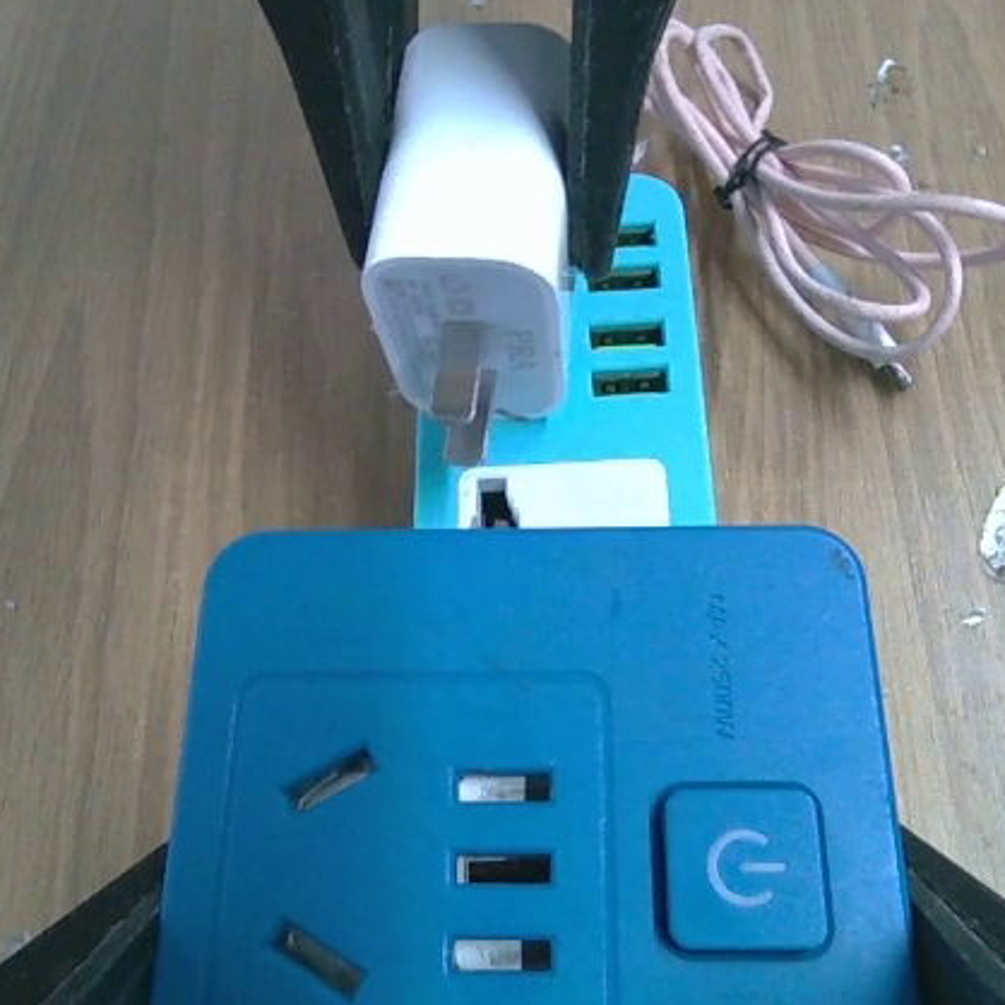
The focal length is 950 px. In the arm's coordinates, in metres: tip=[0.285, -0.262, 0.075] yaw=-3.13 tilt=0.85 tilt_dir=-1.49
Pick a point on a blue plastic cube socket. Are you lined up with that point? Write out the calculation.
Blue plastic cube socket: pixel (674, 691)
Where the gripper would land if lowered straight down: (537, 894)
Error right in the picture ≈ 0.013 m
Error up in the picture ≈ 0.015 m
Picture right, in the arm's axes = (cos(yaw), sin(yaw)) = (cos(-3.13), sin(-3.13)) = (-1.000, -0.012)
Picture up, in the arm's axes = (-sin(yaw), cos(yaw)) = (0.012, -1.000)
Move = error right · picture right + error up · picture up = 0.013 · (-1.000, -0.012) + 0.015 · (0.012, -1.000) = (-0.013, -0.015) m
Goal = tip + move = (0.285, -0.262) + (-0.013, -0.015) = (0.272, -0.277) m
Length of the move = √((-0.013)² + (-0.015)²) = 0.01985 m
Lined up (within 0.02 m)? 0.01985 < 0.02, so yes
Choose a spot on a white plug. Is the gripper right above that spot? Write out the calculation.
White plug: pixel (467, 244)
Where the gripper would land if lowered straight down: (537, 894)
Error right in the picture ≈ -0.008 m
Error up in the picture ≈ 0.078 m
Picture right, in the arm's axes = (cos(yaw), sin(yaw)) = (cos(-3.13), sin(-3.13)) = (-1.000, -0.012)
Picture up, in the arm's axes = (-sin(yaw), cos(yaw)) = (0.012, -1.000)
Move = error right · picture right + error up · picture up = -0.008 · (-1.000, -0.012) + 0.078 · (0.012, -1.000) = (0.009, -0.078) m
Goal = tip + move = (0.285, -0.262) + (0.009, -0.078) = (0.294, -0.340) m
Length of the move = √(0.009² + (-0.078)²) = 0.079 m
Lined up (within 0.02 m)? 0.079 ≥ 0.02, so no
